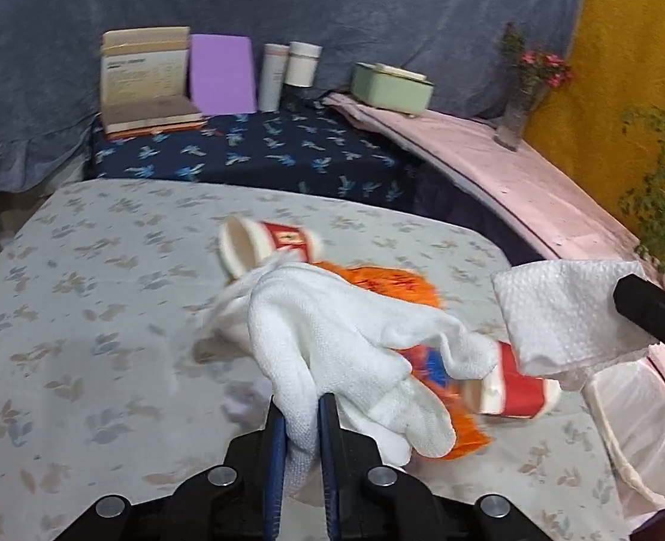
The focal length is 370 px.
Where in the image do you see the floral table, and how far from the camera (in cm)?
[60, 339], 24.0 cm

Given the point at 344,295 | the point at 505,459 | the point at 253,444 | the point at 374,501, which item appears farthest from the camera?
the point at 505,459

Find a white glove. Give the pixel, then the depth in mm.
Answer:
(331, 333), 119 mm

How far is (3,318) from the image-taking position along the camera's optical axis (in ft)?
0.77

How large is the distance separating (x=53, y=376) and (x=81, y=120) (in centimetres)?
72.2

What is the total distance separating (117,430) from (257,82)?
91.2 cm

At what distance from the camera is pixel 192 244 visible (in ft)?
1.23

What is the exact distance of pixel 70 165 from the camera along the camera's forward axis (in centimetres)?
69.7

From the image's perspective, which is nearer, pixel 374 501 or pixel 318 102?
pixel 374 501

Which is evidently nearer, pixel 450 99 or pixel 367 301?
pixel 367 301

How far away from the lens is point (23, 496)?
0.14m

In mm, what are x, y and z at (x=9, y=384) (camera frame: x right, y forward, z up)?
(-248, 193, -81)

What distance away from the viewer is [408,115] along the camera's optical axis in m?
0.97

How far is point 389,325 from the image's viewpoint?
0.13 m

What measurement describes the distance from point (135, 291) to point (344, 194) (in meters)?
0.57

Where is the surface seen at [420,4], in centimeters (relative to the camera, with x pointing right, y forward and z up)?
(27.7, 86.8, 79.6)

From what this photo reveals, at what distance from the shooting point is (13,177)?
57.8cm

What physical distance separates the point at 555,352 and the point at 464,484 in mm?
149

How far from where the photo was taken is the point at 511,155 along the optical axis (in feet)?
3.34
